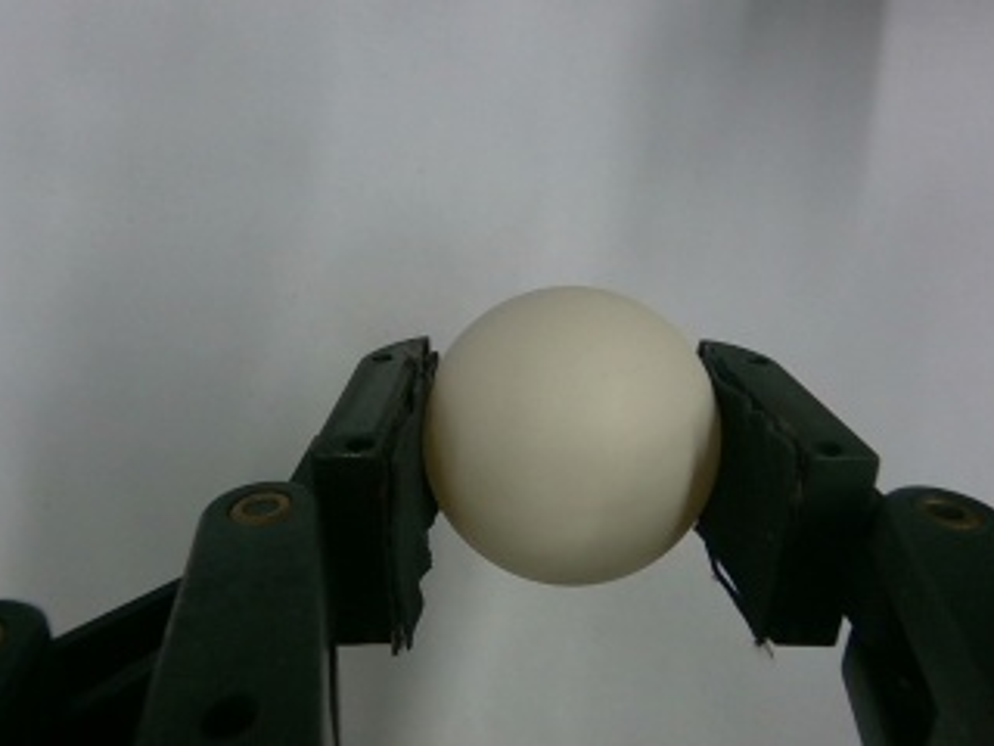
> What's the grasp width for the smooth cream-white round ball at (569, 436)?
0.033 metres
> Please report the distance between the lens and the smooth cream-white round ball at (569, 436).
0.070 metres
